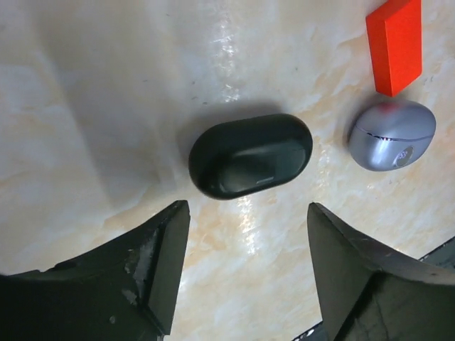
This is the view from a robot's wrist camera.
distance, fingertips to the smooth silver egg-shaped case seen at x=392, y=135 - 4 inches.
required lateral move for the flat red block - Right.
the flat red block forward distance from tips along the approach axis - 3 inches.
